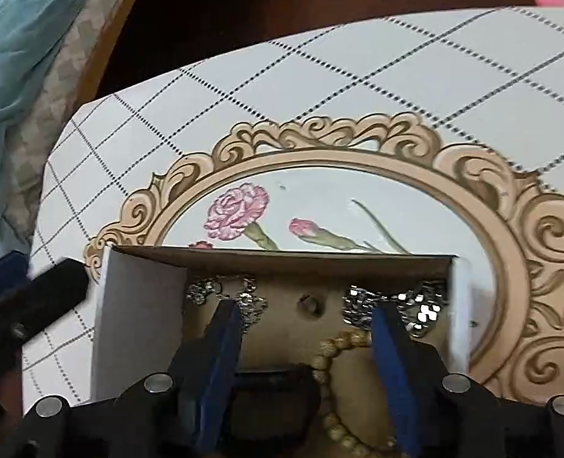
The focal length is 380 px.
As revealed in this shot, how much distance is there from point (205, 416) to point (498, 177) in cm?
18.4

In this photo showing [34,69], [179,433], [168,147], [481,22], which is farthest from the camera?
[34,69]

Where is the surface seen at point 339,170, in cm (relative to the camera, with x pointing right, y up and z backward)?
(3.4, 3.5, -22.2)

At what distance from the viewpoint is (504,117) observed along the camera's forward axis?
0.607 feet

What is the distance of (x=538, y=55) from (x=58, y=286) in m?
0.28

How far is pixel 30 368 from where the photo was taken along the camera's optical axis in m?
0.32

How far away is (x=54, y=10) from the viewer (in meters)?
0.44

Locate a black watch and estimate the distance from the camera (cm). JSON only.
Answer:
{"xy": [271, 411], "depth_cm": 19.8}

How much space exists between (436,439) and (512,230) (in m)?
0.14

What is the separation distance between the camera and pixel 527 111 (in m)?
0.18

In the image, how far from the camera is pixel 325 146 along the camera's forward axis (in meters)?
0.23

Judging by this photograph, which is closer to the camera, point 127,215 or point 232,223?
point 232,223

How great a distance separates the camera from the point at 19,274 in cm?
17.0

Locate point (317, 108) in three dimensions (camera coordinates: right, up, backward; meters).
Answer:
(0.023, 0.079, -0.240)

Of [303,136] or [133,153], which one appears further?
[133,153]

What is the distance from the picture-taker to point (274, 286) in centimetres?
21.9

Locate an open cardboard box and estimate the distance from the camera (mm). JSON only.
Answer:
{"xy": [137, 307], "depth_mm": 207}

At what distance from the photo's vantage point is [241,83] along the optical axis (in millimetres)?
275

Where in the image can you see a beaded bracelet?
(339, 386)

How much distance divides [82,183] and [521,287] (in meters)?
0.37
